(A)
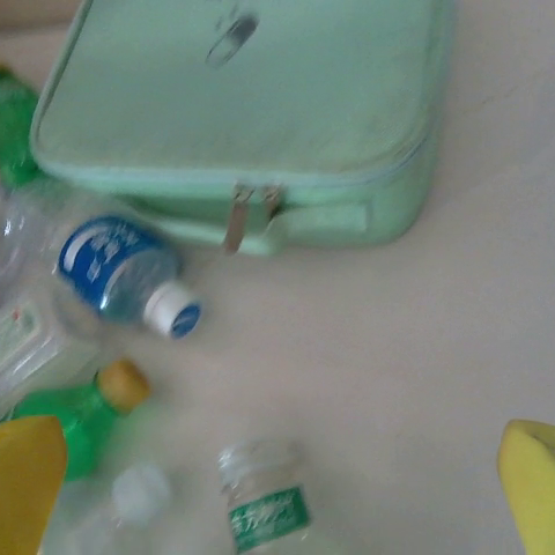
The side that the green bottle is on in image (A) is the left.
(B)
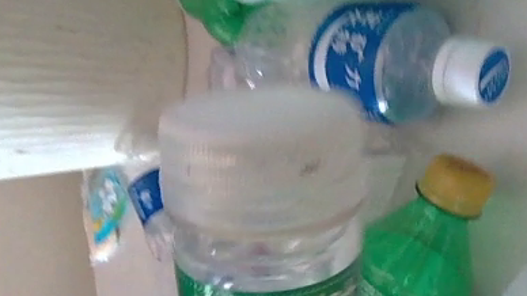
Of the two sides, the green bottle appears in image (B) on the right.
